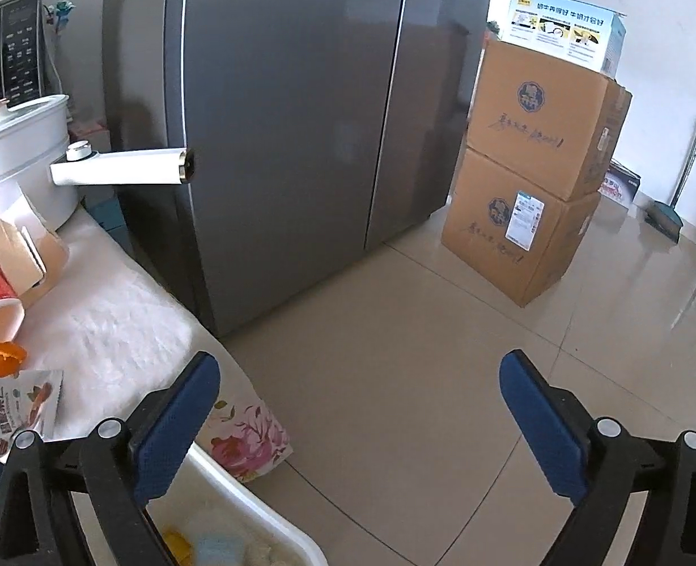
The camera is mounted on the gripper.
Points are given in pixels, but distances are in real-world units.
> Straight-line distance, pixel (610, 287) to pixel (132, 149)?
1.405 metres
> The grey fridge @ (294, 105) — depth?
0.460 metres
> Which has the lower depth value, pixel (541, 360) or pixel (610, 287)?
pixel (541, 360)
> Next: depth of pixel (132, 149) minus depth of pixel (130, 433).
0.489 metres
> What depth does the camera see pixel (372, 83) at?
0.554 metres
